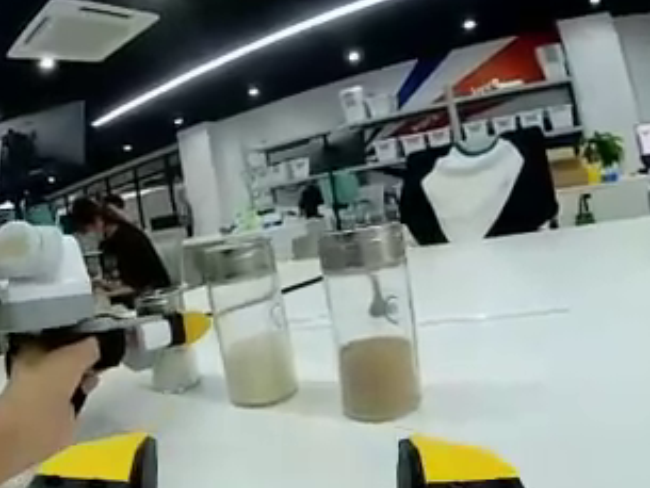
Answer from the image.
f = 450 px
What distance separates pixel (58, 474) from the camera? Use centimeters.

7.7

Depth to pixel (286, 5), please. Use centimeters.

385.6

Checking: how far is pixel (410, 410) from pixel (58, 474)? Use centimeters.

23.3

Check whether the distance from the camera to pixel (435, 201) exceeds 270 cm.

no

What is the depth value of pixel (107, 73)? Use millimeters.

4176

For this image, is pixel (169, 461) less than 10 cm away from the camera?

no

